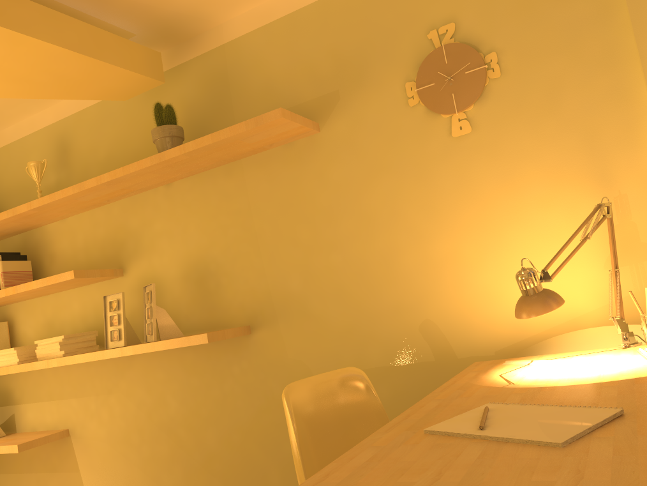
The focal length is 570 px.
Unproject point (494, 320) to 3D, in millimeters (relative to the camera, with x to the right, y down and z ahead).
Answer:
(624, 282, 2067)

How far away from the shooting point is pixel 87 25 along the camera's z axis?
2.33 metres

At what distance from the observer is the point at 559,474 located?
77cm

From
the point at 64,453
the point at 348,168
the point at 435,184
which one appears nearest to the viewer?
the point at 435,184

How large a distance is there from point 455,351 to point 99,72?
74.2 inches

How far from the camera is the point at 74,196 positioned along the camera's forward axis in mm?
2770

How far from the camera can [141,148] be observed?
9.59ft

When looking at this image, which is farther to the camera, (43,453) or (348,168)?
(43,453)

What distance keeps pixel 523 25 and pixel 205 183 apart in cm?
154

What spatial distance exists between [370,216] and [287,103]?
0.65 metres

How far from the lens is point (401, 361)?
223 cm

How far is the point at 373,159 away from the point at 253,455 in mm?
1425

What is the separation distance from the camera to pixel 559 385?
1357 mm

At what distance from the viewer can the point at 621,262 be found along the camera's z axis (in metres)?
1.87

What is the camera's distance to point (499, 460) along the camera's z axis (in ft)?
2.88

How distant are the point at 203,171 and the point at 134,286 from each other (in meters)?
0.72

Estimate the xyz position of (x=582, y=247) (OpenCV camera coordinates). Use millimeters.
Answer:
(885, 15, 1930)

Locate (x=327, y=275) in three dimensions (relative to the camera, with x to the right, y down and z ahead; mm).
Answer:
(18, 138, 2396)

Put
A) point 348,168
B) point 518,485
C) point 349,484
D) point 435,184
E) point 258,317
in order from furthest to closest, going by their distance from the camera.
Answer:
point 258,317, point 348,168, point 435,184, point 349,484, point 518,485

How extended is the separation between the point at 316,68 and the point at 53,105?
1.73 metres

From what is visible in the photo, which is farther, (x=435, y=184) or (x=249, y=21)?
(x=249, y=21)

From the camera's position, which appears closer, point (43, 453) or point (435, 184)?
point (435, 184)

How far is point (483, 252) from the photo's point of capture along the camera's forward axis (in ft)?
6.86
